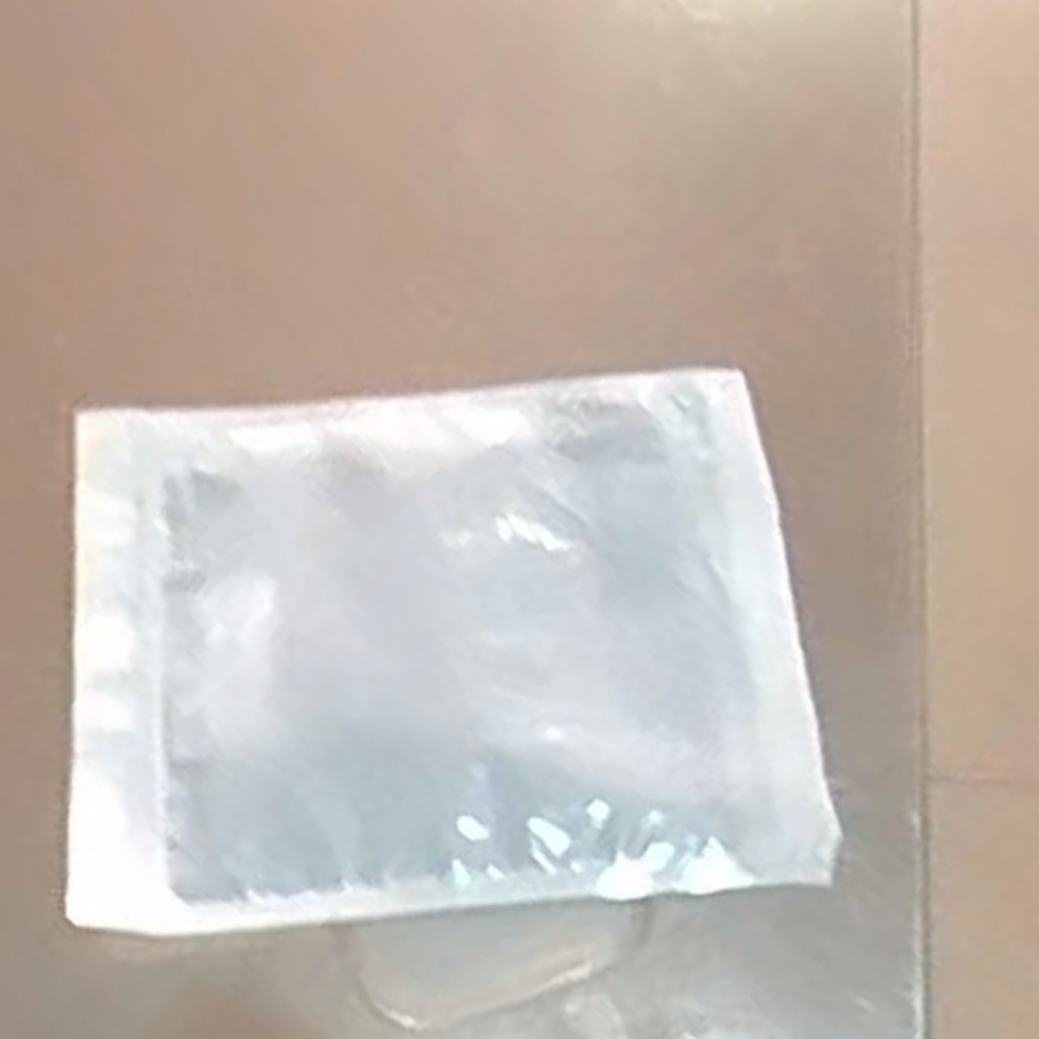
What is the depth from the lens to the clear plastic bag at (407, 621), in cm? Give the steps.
Opposite edges: (73, 660), (808, 660)
Actual size across the view ≈ 29.0 cm
Size in the image = 808 - 73 = 735 px
Focal length ≈ 1680 px
Depth = focal length · actual size / size in the image = 1680 · 29.0 / 735 = 66.3 cm
